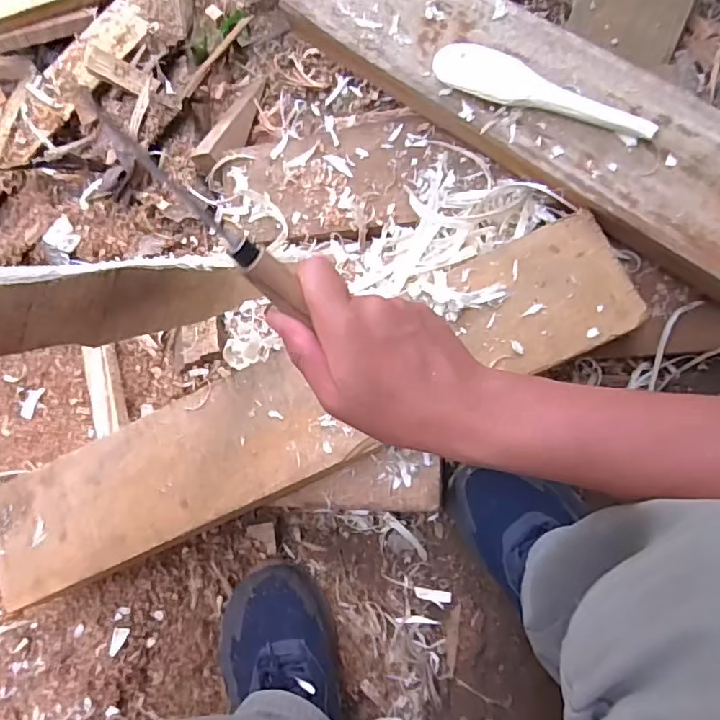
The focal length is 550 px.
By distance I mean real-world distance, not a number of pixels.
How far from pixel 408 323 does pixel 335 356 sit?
0.150 ft

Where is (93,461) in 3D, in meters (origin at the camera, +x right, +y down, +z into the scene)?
(-0.258, 0.098, 0.533)

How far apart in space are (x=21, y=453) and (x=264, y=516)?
0.298 metres

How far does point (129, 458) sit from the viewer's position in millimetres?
524

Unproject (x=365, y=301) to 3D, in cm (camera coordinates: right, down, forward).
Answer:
(0.3, -3.3, 30.9)

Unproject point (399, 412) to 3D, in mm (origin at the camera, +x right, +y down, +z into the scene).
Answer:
(22, 29, 299)

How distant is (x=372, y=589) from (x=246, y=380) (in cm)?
25.4

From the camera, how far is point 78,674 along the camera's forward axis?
1.777 feet

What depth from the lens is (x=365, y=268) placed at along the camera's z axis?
22.52 inches

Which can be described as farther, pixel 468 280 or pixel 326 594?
pixel 326 594

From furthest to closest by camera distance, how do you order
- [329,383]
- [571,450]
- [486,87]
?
[486,87] → [329,383] → [571,450]

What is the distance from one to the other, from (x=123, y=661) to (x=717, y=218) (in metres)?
0.675

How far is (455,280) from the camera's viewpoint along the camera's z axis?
19.44 inches

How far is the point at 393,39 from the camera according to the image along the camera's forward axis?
0.537 meters

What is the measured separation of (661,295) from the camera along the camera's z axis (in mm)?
507

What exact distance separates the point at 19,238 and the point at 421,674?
25.77 inches

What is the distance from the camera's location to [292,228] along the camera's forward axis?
0.616 metres

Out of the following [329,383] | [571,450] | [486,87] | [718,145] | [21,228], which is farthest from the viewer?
[21,228]

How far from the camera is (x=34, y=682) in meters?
0.563

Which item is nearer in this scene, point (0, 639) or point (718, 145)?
point (718, 145)

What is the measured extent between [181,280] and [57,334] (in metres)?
0.099

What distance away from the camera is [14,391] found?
0.648 metres
